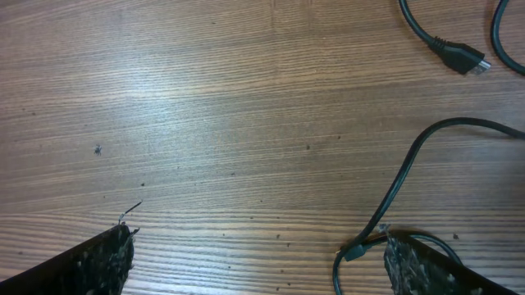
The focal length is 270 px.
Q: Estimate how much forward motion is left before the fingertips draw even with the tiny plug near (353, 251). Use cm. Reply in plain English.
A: The forward offset of the tiny plug near (353, 251) from the gripper's fingertips along the gripper's pointing direction is 12.6 cm.
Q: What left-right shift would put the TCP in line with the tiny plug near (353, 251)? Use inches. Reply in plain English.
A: Centering the tool tip on the tiny plug near (353, 251) calls for a sideways translation of 3.6 in right.
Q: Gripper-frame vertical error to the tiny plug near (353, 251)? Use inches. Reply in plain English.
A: The TCP, moving up or down in gripper coordinates to center on the tiny plug near (353, 251), needs to go 5.5 in down.
